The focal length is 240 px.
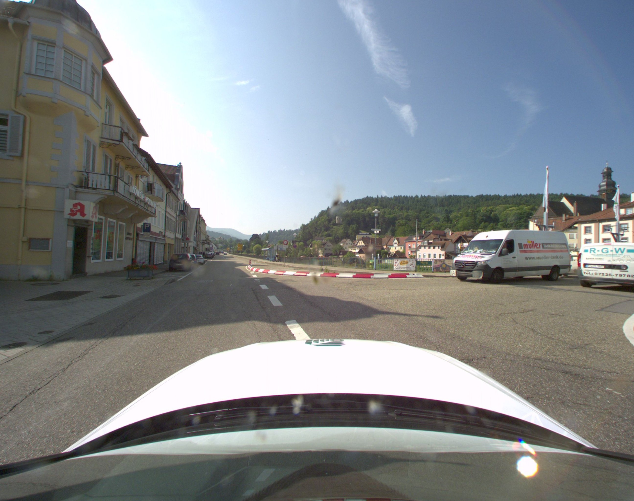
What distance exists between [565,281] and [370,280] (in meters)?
9.19

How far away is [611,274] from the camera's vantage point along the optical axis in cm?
888

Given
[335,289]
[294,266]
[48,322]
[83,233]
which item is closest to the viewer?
[48,322]

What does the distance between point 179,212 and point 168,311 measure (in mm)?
37724

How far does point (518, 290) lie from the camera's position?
8.54 metres

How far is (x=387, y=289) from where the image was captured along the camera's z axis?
8.91 meters

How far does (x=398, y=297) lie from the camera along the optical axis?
729 cm

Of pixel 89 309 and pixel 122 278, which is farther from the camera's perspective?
pixel 122 278

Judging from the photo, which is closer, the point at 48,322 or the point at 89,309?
the point at 48,322

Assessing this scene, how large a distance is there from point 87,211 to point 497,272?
725 inches

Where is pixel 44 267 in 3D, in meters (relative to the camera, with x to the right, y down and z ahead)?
(-11.63, 0.77, 9.96)

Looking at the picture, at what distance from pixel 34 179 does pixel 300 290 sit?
39.8 feet

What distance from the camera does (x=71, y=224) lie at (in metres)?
10.5

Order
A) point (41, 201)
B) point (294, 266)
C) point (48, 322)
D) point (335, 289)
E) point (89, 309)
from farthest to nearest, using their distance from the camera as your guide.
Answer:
point (294, 266), point (41, 201), point (335, 289), point (89, 309), point (48, 322)

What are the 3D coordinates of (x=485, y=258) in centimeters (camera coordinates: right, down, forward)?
(753, 45, 1088)

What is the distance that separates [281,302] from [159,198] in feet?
66.8

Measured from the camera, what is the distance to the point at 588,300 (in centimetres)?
675

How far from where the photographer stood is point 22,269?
32.0 ft

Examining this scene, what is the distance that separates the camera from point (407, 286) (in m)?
9.66

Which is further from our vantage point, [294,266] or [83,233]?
[294,266]

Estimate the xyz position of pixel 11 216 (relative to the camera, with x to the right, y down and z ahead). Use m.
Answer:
(-12.65, -1.30, 9.69)

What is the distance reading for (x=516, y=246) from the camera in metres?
11.5

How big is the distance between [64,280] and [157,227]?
16979 mm
